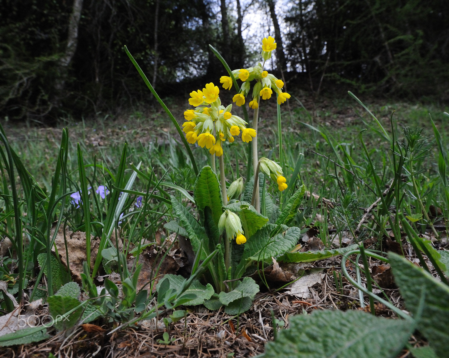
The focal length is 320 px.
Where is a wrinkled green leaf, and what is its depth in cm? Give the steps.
Pixel: (315, 255)
Opposite edges: (278, 259), (357, 248)
Apparent size = √((357 − 278)² + (259 − 248)²) = 80 px
Real size ≈ 5.8 cm
Distance from the camera = focal length × real size ÷ apparent size = 320 × 5.8 ÷ 80 = 23.2 cm
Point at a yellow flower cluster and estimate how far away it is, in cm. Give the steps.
Pixel: (213, 120)
Opposite edges: (192, 91), (230, 142)
Apparent size = √((230 − 192)² + (142 − 91)²) = 64 px
Real size ≈ 4.5 cm
Distance from the camera = focal length × real size ÷ apparent size = 320 × 4.5 ÷ 64 = 22.5 cm
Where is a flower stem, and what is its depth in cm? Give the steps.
Pixel: (225, 203)
Opposite edges: (220, 140), (226, 272)
Apparent size = √((226 − 220)² + (272 − 140)²) = 132 px
Real size ≈ 9.7 cm
Distance from the camera = focal length × real size ÷ apparent size = 320 × 9.7 ÷ 132 = 23.5 cm
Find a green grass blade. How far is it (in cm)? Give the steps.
Pixel: (112, 209)
Opposite edges: (94, 276), (126, 144)
Apparent size = √((126 − 94)² + (276 − 144)²) = 136 px
Real size ≈ 9.7 cm
Distance from the camera = focal length × real size ÷ apparent size = 320 × 9.7 ÷ 136 = 22.8 cm
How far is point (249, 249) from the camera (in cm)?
23.5
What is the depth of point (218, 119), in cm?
23.3
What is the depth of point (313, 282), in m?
0.24
